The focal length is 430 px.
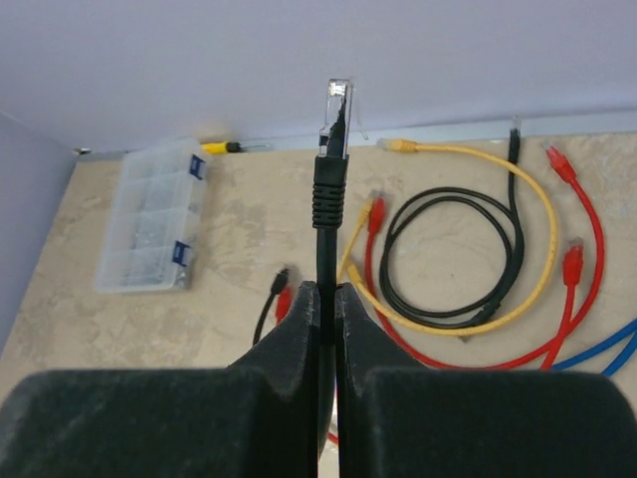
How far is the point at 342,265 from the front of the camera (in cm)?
43.3

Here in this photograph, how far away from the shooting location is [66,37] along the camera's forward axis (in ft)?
1.570

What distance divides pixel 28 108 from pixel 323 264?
730mm

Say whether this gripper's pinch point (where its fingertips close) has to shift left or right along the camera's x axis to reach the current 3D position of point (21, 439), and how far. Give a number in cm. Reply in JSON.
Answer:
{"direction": "left", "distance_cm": 2.4}

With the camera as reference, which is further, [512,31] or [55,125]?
[55,125]

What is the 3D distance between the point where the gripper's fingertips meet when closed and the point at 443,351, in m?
0.259

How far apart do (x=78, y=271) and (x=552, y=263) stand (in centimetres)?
63.5

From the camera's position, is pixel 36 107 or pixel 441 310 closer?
pixel 441 310

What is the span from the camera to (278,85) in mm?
476

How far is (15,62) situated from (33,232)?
0.315m

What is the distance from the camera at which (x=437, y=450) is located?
29 mm

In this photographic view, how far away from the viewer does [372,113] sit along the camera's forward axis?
482mm

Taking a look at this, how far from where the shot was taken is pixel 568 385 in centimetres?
3.2

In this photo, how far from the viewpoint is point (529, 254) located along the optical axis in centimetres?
36.7

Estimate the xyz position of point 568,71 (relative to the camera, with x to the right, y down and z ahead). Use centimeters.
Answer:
(21.3, -14.2, 35.8)

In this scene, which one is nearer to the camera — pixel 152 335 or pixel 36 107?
pixel 152 335

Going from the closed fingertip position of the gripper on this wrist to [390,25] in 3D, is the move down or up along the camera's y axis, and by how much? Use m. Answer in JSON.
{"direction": "up", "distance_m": 0.204}

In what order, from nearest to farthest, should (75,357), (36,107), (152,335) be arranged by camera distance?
1. (152,335)
2. (75,357)
3. (36,107)

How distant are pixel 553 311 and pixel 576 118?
182 millimetres

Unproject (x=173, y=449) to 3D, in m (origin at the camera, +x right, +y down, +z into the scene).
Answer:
(-0.010, 0.015, 0.030)

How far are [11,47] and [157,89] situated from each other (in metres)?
0.174

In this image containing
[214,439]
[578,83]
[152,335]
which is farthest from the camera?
[152,335]

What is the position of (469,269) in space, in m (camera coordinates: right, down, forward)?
(0.137, 0.028, 0.387)

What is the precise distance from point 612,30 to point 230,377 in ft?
1.287

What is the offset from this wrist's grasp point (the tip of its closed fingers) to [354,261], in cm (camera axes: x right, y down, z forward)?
(3.4, -0.5, 29.6)

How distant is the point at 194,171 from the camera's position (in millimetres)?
556

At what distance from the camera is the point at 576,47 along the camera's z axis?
33.2cm
